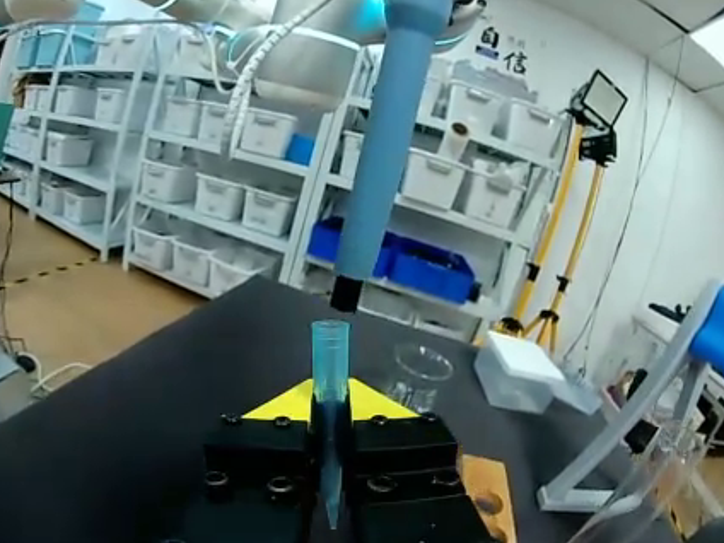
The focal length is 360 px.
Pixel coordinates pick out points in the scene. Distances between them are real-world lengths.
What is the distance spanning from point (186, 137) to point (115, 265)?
3.509 ft

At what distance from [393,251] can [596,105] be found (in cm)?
126.7

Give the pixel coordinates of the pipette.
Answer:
(378, 128)

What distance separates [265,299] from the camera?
1.974ft

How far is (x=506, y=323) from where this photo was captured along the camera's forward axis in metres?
1.67

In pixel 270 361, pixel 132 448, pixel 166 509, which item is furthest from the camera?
pixel 270 361

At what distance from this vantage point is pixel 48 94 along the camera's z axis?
1992 millimetres

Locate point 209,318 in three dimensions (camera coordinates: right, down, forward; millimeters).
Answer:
(-213, 68, 471)

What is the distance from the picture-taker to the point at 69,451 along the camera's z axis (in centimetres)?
18.3

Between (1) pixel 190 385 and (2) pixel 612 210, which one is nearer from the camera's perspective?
(1) pixel 190 385

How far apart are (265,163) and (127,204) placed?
1.29m

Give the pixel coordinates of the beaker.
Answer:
[424,367]

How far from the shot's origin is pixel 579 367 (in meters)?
2.29

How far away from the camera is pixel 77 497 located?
0.15 meters

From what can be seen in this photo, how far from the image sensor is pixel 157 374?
0.32 metres

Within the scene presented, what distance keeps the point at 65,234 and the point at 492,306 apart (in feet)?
10.54

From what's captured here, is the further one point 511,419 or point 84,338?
point 84,338

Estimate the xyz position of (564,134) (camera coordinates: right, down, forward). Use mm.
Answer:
(1053, -682, 1541)

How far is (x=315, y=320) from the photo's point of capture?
580mm
